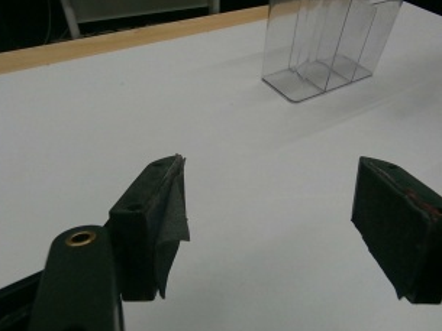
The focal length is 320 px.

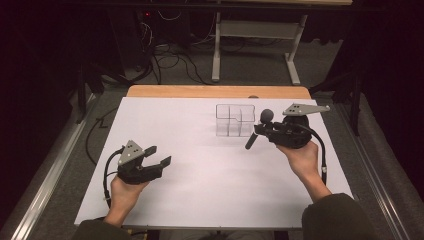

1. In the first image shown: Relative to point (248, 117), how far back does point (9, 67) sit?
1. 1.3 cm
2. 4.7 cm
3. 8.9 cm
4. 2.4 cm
3.
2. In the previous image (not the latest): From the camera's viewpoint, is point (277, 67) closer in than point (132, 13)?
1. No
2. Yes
2.
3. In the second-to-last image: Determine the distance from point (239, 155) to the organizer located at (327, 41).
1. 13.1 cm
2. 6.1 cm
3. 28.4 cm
1.
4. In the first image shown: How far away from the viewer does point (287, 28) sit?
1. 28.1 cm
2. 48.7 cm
1.
